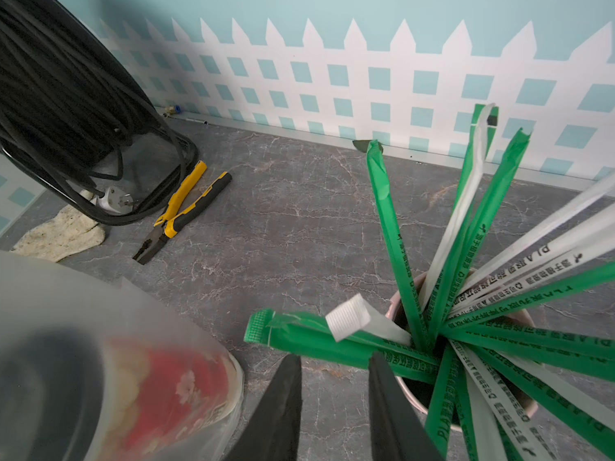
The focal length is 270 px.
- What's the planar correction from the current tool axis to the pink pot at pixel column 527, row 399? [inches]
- 4.3 inches right, then 2.7 inches down
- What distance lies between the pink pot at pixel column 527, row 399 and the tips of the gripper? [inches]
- about 5.3 inches
